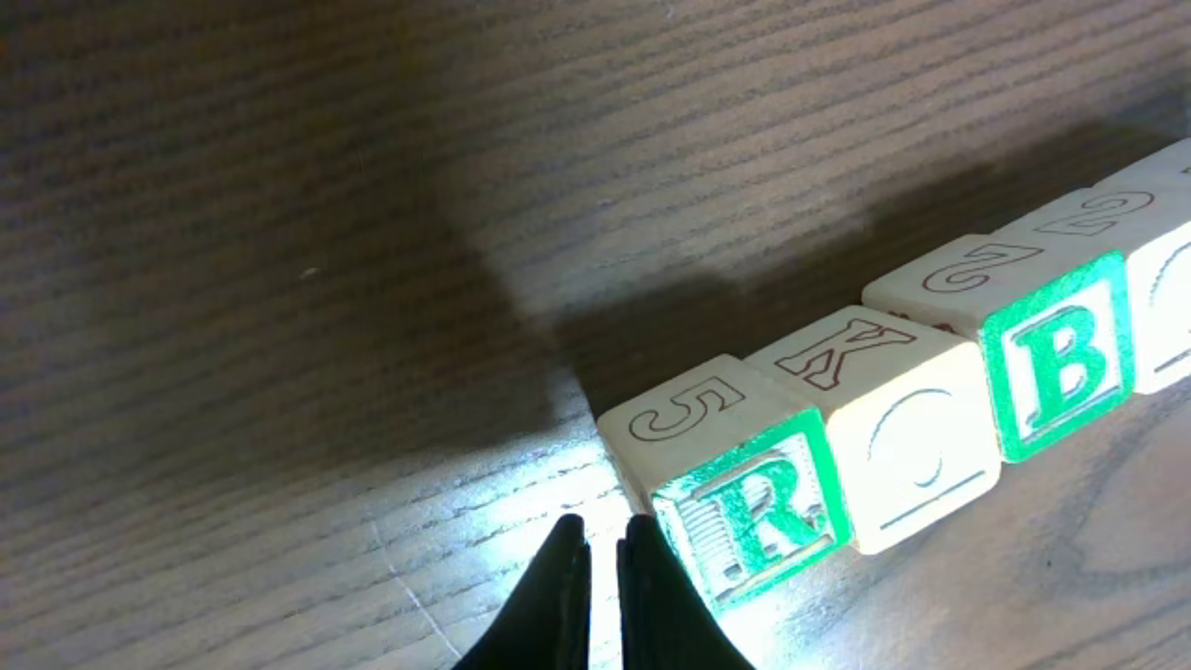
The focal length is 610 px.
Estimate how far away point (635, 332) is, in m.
0.114
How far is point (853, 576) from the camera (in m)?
0.143
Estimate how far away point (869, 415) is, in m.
0.094
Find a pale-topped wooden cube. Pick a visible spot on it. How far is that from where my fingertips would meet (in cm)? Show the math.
Where the fingertips would meet: at (593, 550), depth ≈ 9.5 cm
Pale-topped wooden cube: at (890, 375), depth ≈ 9.5 cm
Forward = object depth - fingertip depth = 9.5 - 9.5 = 0.0 cm
Right of the fingertips ≈ 4.7 cm
Down from the fingertips ≈ -2.8 cm
Distance = √(forward² + right² + down²) = √(0.0² + 4.7² + (-2.8)²) = 5.5 cm
